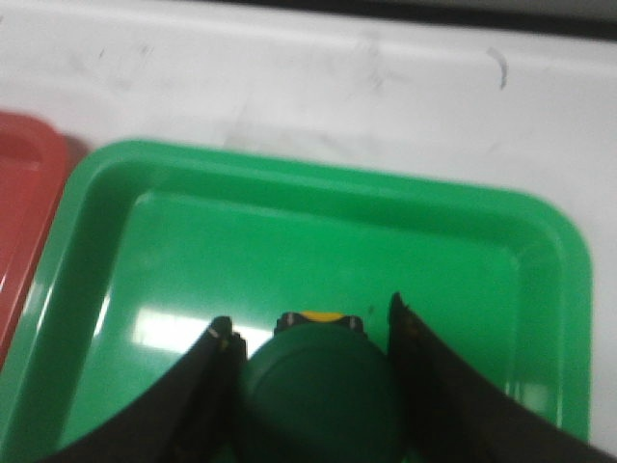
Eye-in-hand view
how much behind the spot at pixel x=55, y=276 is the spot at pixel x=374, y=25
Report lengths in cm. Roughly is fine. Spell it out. six centimetres
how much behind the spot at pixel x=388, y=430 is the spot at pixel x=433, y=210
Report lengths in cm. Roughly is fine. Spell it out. fifteen centimetres
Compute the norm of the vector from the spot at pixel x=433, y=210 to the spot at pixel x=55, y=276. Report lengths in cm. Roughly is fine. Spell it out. nineteen centimetres
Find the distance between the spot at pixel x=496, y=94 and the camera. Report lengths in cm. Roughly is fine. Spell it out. twenty-seven centimetres
